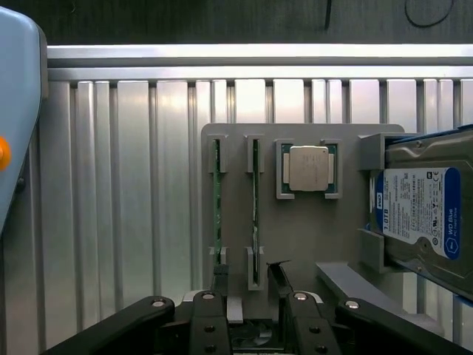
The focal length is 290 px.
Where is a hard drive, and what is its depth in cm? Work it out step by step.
Location: (423, 206)
Endpoints: (421, 137), (421, 274)
Apparent size = 274 - 137 = 137 px
Actual size ≈ 10.2 cm
Distance from the camera = focal length * actual size / apparent size = 290 * 10.2 / 137 = 21.6 cm
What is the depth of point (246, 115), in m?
0.298
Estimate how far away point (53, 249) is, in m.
0.294
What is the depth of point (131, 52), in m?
0.294
